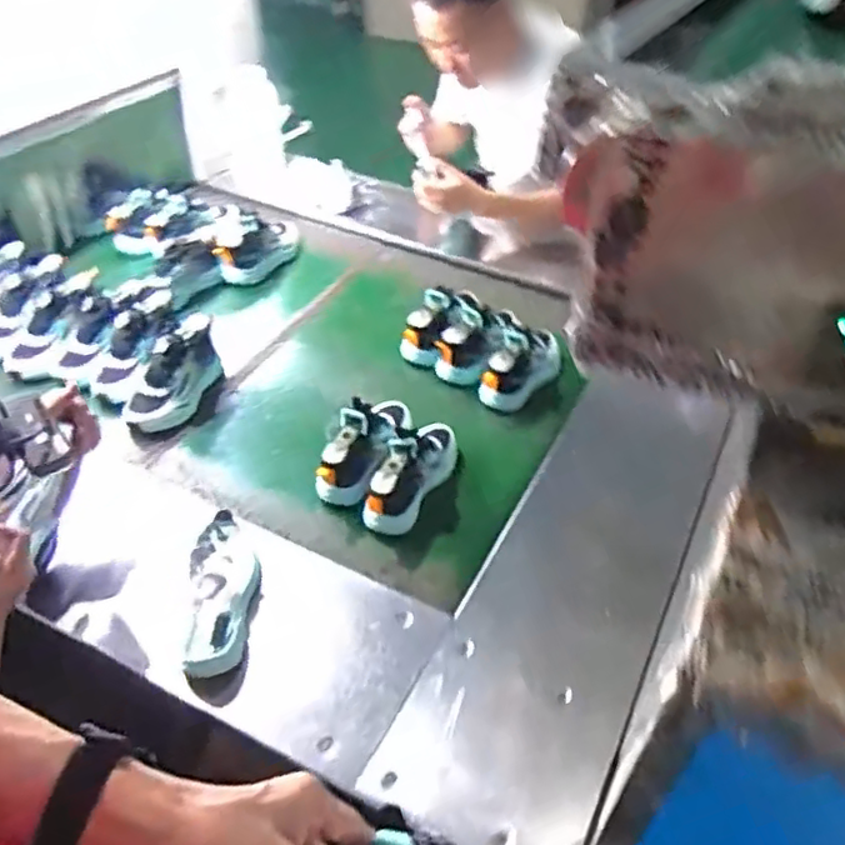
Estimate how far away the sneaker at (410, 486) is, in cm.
109.2
